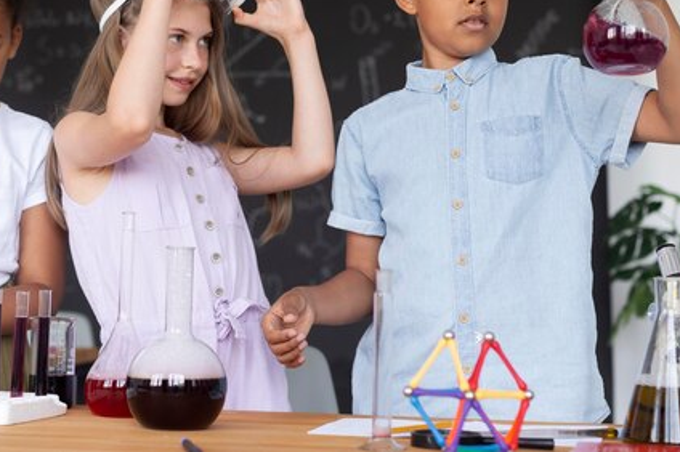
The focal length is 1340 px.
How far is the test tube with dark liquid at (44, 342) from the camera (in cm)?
175.6
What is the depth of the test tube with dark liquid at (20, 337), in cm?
171.5
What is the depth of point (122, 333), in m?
1.696
